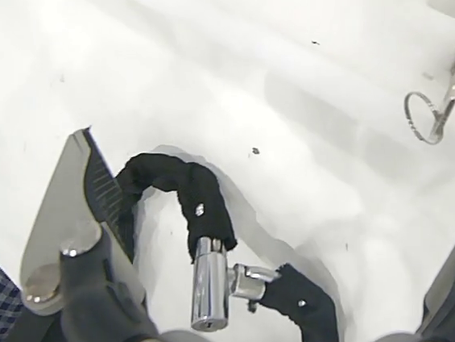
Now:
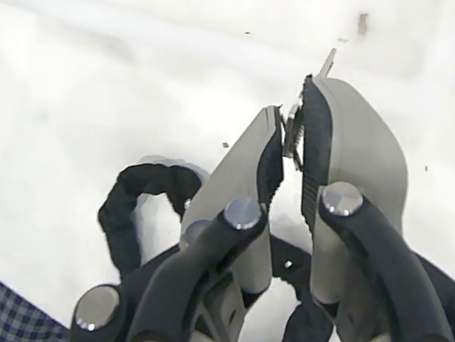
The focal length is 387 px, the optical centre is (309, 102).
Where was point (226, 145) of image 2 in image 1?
[256, 152]
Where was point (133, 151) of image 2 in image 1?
[150, 137]
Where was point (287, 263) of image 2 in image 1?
[301, 302]
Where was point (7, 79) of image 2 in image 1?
[31, 34]
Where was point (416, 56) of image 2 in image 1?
out of view
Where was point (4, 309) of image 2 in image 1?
out of view
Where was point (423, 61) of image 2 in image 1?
out of view
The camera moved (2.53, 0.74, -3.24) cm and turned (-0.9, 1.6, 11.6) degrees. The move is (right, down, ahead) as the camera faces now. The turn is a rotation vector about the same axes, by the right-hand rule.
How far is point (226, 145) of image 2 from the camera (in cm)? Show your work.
In image 1: (256, 152)
Lens distortion: small
With the camera's turn undone = (256, 152) rotated by (0.9, -1.6, -11.6) degrees = (256, 157)
Shift in x = 256 − 226 = 30 px
Pixels from centre = 256 − 309 = -53 px
Depth = (focal length × move right − pixels from centre × move ahead) / shift = (387 × 2.53 − (-53) × (-3.24)) / 30 = (979.11 − 171.72) / 30 = 807.39 / 30 = 26.9 cm
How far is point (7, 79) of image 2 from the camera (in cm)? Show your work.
In image 1: (31, 34)
Lens distortion: too large to triangulate
Depth ≈ 32.6 cm
